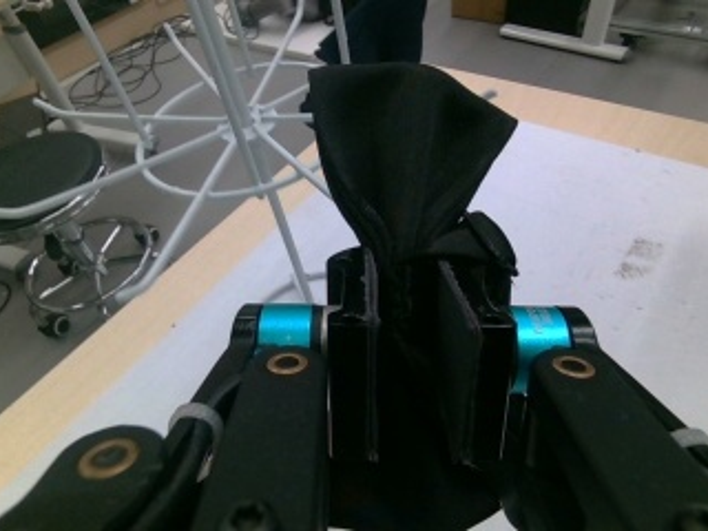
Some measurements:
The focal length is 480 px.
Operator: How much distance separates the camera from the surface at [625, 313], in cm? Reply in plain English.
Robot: From where the picture was taken, the surface at [625, 313] is about 36 cm away.
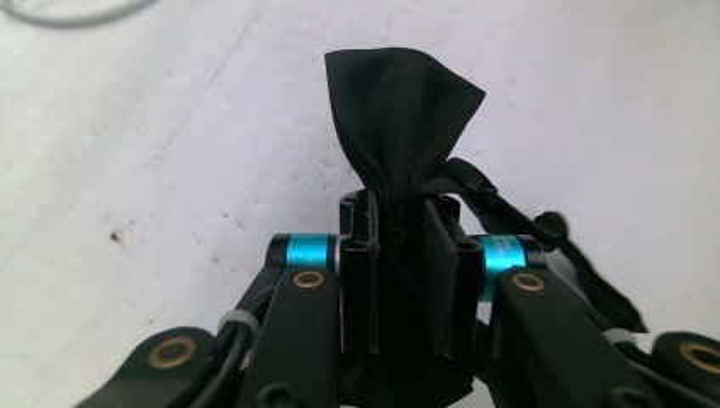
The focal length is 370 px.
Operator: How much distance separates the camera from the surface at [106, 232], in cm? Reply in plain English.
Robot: From where the picture was taken, the surface at [106, 232] is about 17 cm away.
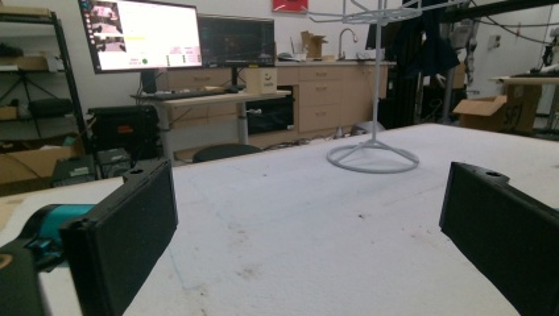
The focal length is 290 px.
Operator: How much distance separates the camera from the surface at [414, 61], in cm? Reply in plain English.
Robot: From where the picture was taken, the surface at [414, 61] is about 42 cm away.
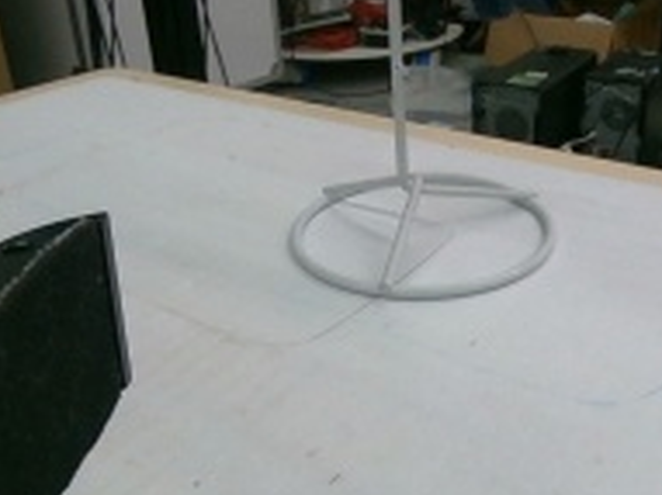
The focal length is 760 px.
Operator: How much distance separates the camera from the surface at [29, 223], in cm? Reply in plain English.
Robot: From where the picture was taken, the surface at [29, 223] is about 44 cm away.
